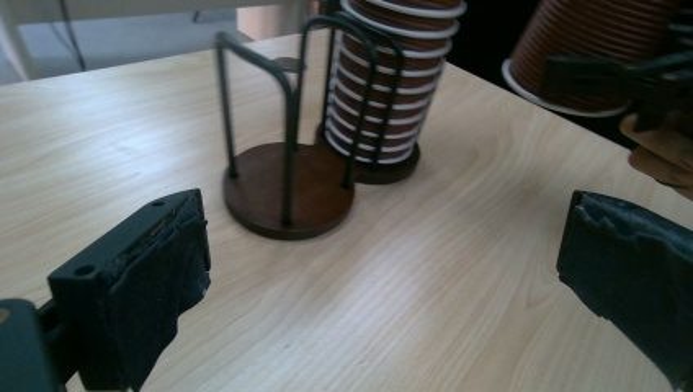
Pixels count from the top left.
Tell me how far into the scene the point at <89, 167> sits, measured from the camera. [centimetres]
About 28.2cm.
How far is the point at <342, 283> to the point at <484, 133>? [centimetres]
Approximately 29.1cm.
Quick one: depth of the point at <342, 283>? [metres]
About 0.244m.
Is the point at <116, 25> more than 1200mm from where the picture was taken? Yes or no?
Yes
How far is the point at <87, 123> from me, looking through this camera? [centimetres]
Roughly 32.1cm from the viewpoint.
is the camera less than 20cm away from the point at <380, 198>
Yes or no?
No
